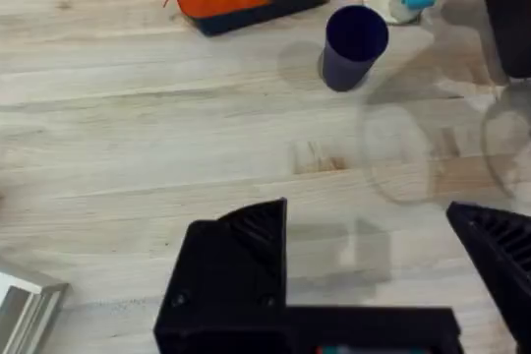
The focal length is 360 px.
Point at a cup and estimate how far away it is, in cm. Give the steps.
Location: (357, 33)
Edges: (326, 29), (372, 65)
Apparent size = sqrt((372 - 326)^2 + (65 - 29)^2) = 58 px
Actual size: about 7.4 cm
Depth = focal length * actual size / apparent size = 360 * 7.4 / 58 = 45.9 cm
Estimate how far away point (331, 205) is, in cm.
49.0
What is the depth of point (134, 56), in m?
0.52
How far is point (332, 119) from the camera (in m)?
0.51
